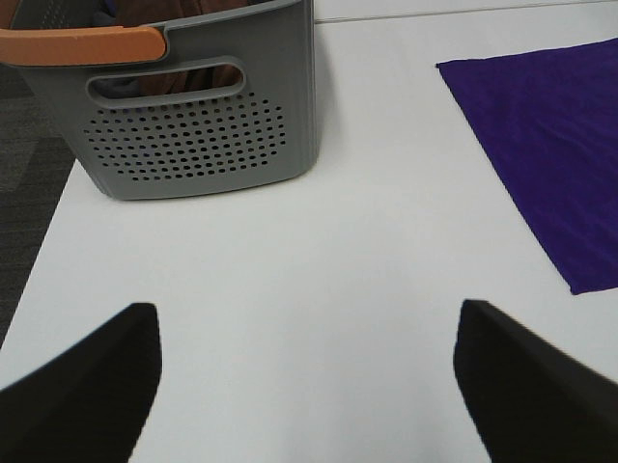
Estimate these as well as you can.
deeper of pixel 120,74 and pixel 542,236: pixel 542,236
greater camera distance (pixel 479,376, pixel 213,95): pixel 213,95
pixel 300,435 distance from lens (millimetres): 334
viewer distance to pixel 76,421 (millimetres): 80
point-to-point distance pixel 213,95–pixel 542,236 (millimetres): 306
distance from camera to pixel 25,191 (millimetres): 1573
